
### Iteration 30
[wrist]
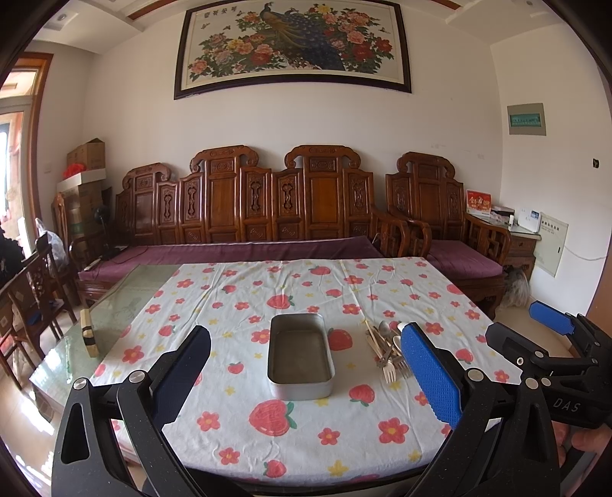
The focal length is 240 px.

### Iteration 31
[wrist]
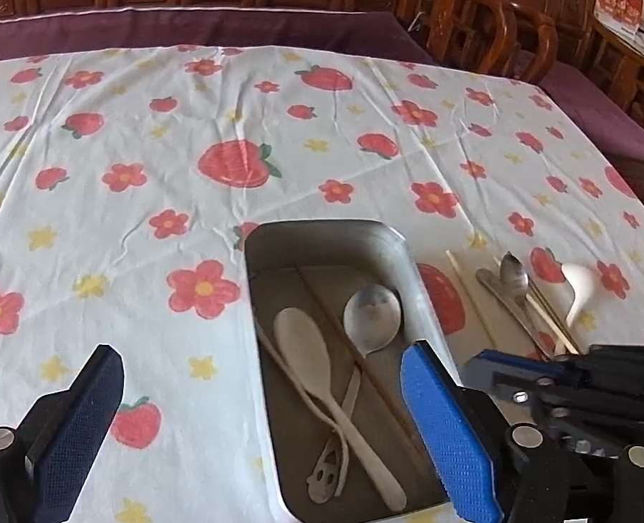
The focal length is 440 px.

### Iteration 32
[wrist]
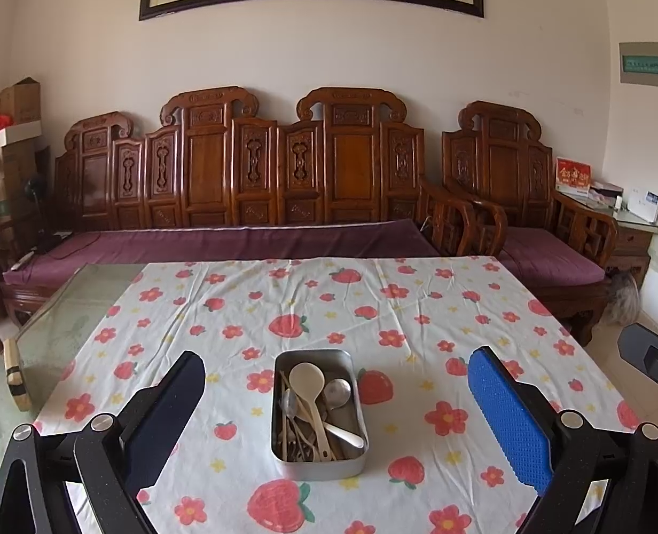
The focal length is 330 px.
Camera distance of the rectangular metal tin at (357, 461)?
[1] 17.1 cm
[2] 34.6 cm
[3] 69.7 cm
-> 2
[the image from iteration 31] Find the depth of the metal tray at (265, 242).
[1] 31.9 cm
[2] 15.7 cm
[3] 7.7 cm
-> 1
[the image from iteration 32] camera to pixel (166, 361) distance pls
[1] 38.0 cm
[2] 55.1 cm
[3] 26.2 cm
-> 2
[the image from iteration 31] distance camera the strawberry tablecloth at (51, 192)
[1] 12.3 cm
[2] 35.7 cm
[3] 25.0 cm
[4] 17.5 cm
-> 2
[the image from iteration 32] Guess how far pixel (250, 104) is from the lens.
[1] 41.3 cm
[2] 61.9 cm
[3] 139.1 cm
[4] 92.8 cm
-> 3
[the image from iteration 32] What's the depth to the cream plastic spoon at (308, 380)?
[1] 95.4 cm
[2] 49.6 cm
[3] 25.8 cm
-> 2
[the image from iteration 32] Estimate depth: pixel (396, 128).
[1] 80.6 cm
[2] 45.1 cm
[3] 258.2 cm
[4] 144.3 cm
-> 4
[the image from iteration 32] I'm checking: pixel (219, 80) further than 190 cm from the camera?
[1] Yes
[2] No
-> 2
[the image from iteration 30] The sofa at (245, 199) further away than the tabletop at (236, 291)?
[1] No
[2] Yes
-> 2
